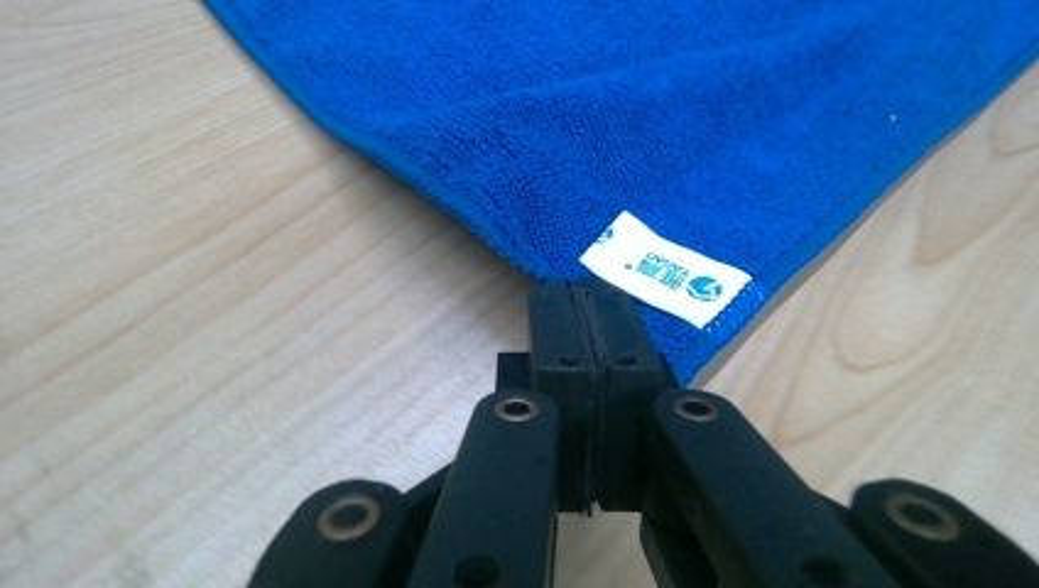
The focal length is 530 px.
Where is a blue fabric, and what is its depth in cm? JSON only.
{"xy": [731, 116], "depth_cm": 16.0}
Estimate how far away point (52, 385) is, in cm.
11.6
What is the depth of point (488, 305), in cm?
13.2
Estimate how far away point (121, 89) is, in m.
0.154
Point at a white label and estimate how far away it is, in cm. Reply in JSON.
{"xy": [687, 285], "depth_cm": 12.0}
